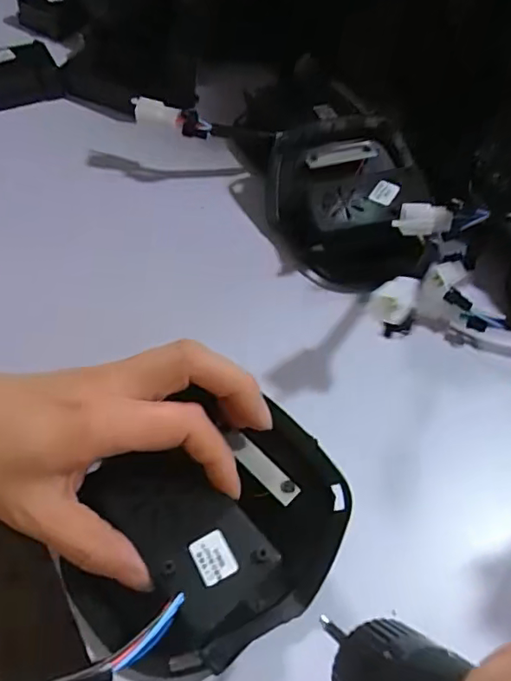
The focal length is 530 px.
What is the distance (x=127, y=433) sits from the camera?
0.235 meters

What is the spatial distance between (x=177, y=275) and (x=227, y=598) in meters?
0.354

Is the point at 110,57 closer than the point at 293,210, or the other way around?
the point at 293,210

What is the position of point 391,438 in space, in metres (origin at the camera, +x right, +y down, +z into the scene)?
(0.081, 0.058, 0.317)

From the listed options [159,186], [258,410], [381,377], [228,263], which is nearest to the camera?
[258,410]

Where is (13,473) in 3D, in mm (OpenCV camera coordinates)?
(-105, 58, 231)

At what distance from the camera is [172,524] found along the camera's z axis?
0.248m

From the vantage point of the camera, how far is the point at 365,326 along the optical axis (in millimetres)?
361

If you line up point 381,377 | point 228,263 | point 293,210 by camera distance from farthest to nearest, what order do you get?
point 228,263, point 293,210, point 381,377

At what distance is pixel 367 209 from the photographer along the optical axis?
367 mm

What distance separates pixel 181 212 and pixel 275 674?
1.145ft

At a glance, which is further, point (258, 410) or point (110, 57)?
point (110, 57)

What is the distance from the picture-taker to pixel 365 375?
0.338 m

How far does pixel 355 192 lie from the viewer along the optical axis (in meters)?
0.370

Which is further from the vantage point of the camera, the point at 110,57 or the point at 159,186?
the point at 110,57

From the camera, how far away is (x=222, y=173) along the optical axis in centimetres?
43.5

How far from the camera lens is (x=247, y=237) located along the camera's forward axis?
475mm

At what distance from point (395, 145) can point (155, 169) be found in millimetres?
191

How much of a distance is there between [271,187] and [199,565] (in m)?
0.282

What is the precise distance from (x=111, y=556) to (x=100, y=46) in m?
0.492

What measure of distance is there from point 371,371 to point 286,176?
162 mm

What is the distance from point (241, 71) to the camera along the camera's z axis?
1.676 feet

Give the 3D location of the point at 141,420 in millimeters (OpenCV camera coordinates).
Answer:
(-51, 36, 238)
